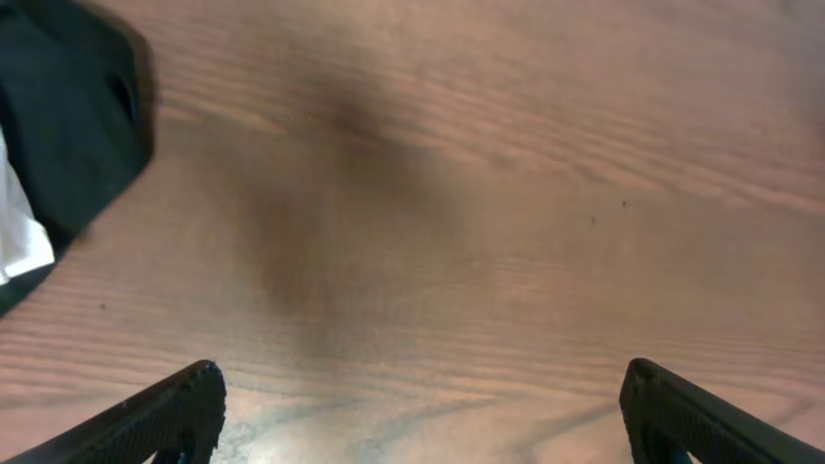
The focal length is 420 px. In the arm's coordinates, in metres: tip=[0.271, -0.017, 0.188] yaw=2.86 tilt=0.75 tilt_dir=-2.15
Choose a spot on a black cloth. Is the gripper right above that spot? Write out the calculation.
Black cloth: pixel (70, 111)
Spot straight below the gripper: (336, 352)
Error right in the image ≈ -0.161 m
Error up in the image ≈ 0.132 m
Image right, in the arm's axes = (cos(yaw), sin(yaw)) = (cos(2.86), sin(2.86)) = (-0.961, 0.278)
Image up, in the arm's axes = (-sin(yaw), cos(yaw)) = (-0.278, -0.961)
Move = error right × image right + error up × image up = -0.161 × (-0.961, 0.278) + 0.132 × (-0.278, -0.961) = (0.118, -0.172) m
Goal = tip + move = (0.271, -0.017) + (0.118, -0.172) = (0.389, -0.189) m
Distance to move = √(0.118² + (-0.172)²) = 0.209 m
Lined up (within 0.02 m)? 0.209 ≥ 0.02, so no
